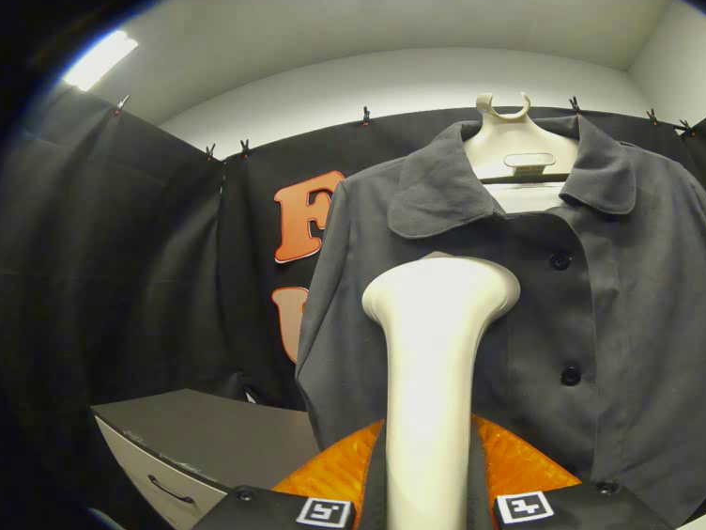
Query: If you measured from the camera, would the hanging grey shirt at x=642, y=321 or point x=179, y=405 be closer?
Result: The hanging grey shirt at x=642, y=321.
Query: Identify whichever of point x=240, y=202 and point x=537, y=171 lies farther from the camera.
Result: Point x=240, y=202.
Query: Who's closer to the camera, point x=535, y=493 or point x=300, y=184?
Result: Point x=535, y=493.
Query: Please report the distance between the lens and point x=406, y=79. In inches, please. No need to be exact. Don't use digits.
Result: Forty-eight inches.
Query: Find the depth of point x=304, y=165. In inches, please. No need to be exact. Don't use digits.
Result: Forty-six inches.
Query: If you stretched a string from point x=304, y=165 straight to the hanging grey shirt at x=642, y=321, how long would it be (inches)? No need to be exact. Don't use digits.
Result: Forty-seven inches.
